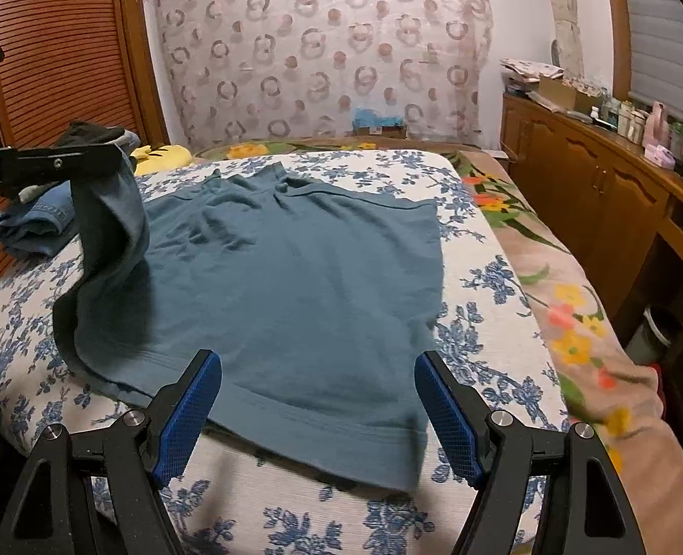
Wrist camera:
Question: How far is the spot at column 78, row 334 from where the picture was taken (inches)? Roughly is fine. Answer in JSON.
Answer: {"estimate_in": 7}

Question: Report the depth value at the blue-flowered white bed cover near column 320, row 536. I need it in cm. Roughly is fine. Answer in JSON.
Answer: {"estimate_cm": 11}

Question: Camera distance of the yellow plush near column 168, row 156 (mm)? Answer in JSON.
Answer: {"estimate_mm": 1071}

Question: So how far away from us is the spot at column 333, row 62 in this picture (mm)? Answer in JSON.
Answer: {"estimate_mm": 1728}

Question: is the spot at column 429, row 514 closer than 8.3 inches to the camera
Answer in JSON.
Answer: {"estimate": true}

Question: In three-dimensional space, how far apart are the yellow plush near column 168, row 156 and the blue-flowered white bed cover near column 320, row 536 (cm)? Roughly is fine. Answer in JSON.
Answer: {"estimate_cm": 131}

